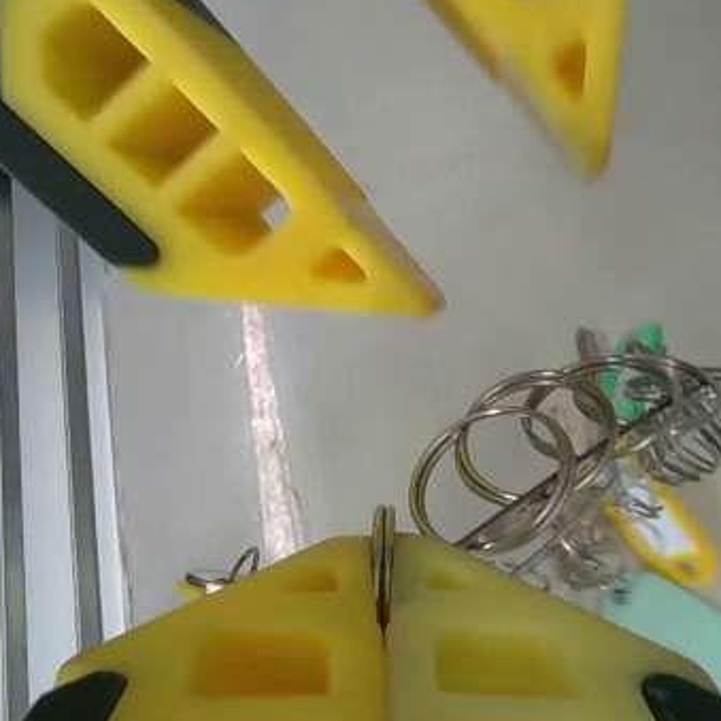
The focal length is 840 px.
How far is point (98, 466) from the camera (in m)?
0.296
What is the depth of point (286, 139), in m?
0.104
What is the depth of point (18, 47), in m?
0.095
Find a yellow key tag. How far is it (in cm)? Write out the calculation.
Position in the image: (671, 543)
Edges: (639, 555), (690, 516)
Size in pixels = √((690 - 639)² + (555 - 516)²) = 64 px
True size ≈ 1.8 cm
Distance = focal length × true size / size in pixels = 840 × 1.8 / 64 = 23.6 cm
